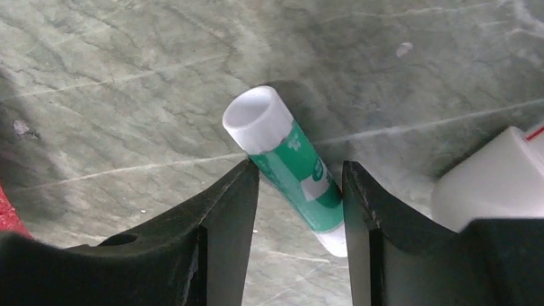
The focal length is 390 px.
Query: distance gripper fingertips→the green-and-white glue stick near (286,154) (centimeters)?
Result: 2.4 cm
